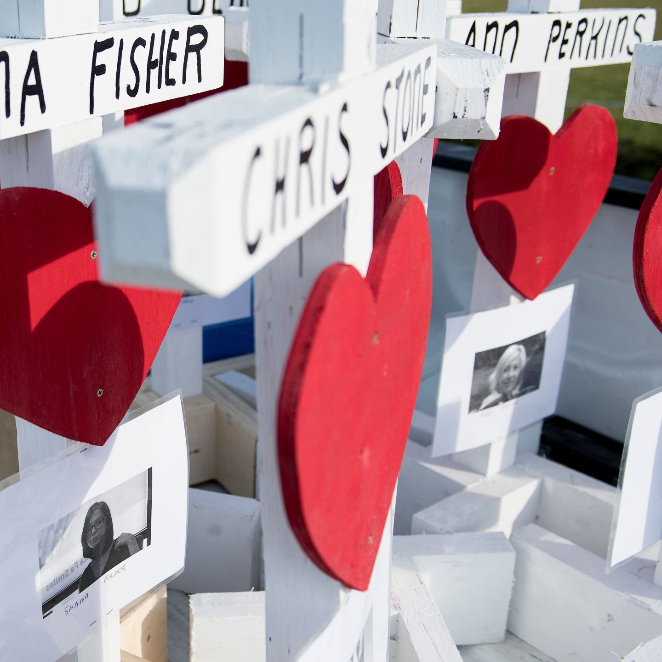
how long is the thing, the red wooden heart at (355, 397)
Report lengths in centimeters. 30.8 centimeters, roughly.
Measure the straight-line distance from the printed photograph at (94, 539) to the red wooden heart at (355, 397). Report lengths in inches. Roughly 17.9 inches in a straight line.
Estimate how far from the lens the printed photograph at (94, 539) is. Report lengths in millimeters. The depth is 1347 millimeters.
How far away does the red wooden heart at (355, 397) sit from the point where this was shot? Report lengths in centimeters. Close to 100.3 centimeters.
